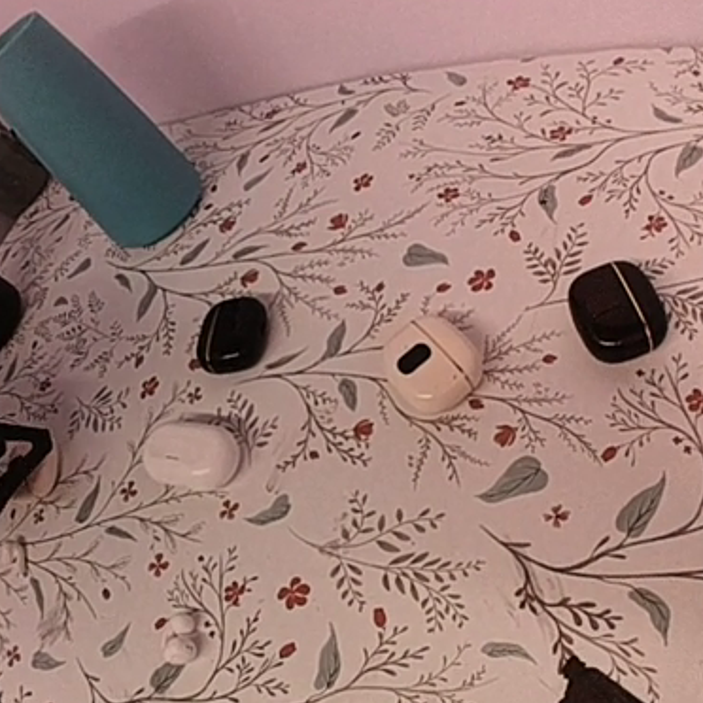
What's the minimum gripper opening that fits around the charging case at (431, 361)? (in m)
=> 0.047m, roughly.
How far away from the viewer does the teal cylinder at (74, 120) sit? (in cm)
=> 44.1cm.
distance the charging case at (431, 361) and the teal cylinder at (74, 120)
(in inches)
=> Around 12.8in.
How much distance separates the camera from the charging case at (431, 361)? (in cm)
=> It's 31.2cm away.
